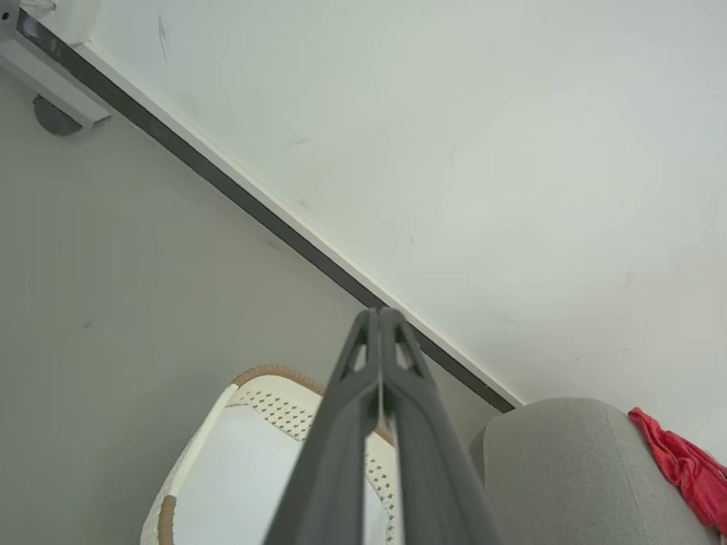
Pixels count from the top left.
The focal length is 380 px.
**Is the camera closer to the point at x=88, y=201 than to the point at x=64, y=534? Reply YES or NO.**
NO

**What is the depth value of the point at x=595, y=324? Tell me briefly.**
I'd say 30.8 inches.

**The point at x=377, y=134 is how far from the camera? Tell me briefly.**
That's 25.7 inches.

